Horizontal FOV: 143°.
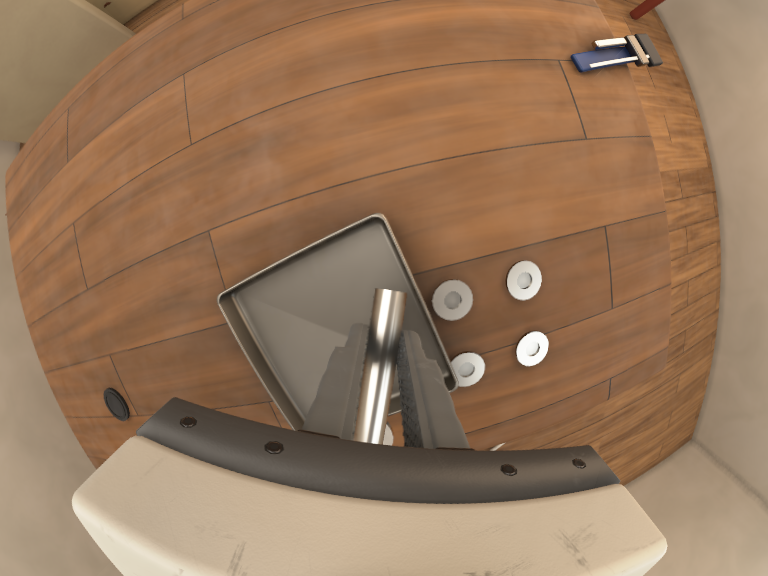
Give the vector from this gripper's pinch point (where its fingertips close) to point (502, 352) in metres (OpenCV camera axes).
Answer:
(0.115, 0.025, 0.072)

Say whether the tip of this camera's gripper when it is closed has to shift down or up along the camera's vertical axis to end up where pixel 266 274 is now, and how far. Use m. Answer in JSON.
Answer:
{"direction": "up", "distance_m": 0.049}

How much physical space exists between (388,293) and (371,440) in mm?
101

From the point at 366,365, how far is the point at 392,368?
0.056ft

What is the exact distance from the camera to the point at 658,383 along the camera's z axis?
3.732ft

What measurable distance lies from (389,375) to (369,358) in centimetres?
1.7

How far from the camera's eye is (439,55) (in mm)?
221

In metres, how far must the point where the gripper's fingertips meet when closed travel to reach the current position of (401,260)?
0.06

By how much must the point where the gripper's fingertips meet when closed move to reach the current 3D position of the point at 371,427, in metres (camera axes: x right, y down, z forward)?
(-0.008, 0.056, -0.013)

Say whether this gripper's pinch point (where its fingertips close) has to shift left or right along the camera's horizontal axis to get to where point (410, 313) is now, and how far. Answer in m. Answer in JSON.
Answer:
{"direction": "right", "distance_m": 0.023}

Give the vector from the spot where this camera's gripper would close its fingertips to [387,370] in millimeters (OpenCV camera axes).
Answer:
(3, 16, -12)

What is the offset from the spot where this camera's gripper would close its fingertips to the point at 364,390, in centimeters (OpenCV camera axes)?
(-1.2, 3.0, -1.0)

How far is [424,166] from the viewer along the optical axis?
243 millimetres

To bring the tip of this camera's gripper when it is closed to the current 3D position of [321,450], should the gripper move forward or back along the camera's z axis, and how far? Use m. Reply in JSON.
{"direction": "back", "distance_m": 0.139}

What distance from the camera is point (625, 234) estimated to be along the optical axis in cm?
25.3

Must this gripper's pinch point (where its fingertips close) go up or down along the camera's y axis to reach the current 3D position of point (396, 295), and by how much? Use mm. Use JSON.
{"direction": "up", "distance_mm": 33}

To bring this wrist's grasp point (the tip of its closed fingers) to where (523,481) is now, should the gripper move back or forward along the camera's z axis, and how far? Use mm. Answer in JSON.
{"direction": "back", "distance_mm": 145}

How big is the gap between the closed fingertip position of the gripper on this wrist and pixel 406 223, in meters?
0.10

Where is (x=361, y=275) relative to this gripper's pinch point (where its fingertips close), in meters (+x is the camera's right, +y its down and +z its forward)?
(-0.018, -0.048, 0.048)

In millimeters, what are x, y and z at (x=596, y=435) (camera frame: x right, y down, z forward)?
(1088, 755, 1183)
